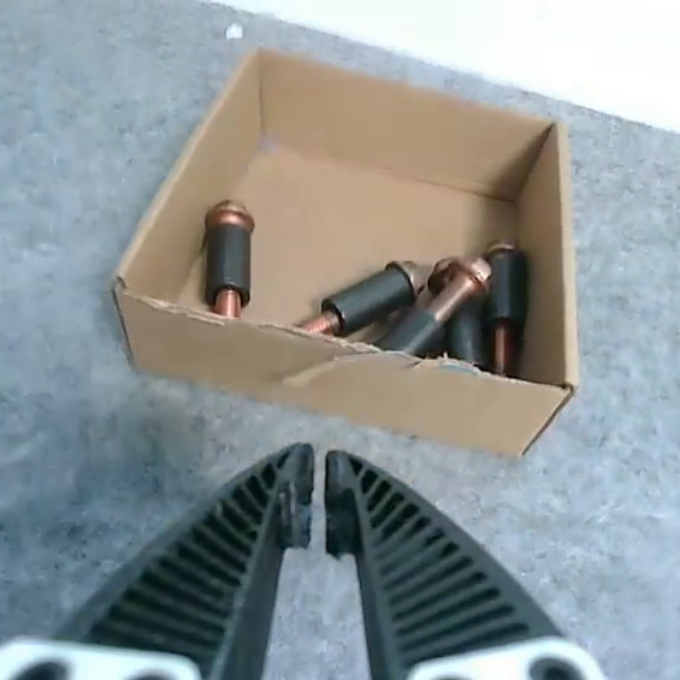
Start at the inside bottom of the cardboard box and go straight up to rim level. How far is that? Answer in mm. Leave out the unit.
50
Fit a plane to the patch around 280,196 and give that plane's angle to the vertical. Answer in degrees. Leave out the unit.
88
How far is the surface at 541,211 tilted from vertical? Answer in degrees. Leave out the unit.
3
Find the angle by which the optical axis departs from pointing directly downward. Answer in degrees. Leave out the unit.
38
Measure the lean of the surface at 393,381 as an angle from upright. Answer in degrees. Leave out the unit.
4
